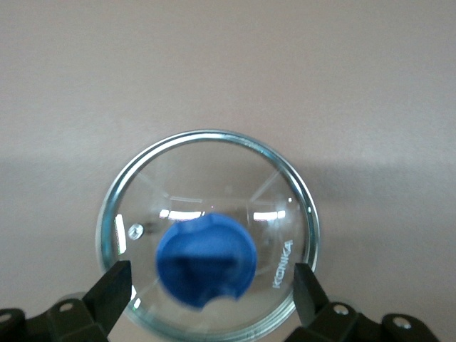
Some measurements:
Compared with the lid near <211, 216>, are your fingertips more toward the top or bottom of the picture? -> bottom
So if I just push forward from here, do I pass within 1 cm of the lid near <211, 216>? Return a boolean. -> false
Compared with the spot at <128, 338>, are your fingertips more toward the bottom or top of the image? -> top
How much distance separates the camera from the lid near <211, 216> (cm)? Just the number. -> 18.3
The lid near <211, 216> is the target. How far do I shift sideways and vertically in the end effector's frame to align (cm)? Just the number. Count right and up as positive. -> [-0.2, 3.2]
